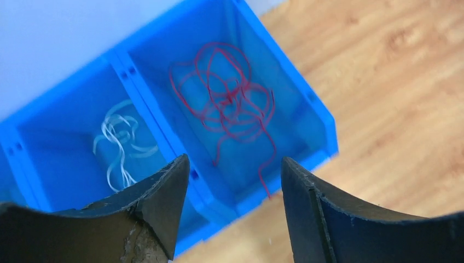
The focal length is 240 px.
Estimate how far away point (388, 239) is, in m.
0.05
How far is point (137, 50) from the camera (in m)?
0.27
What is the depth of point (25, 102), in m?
0.27
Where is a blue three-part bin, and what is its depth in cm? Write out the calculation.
Location: (55, 164)
Edge pixels: (99, 57), (215, 232)
Apparent span = √((215 - 99)² + (232 - 57)²) = 210 px
Actual span ≈ 24.3 cm
Depth = focal length × actual span / apparent span = 240 × 24.3 / 210 = 27.8 cm
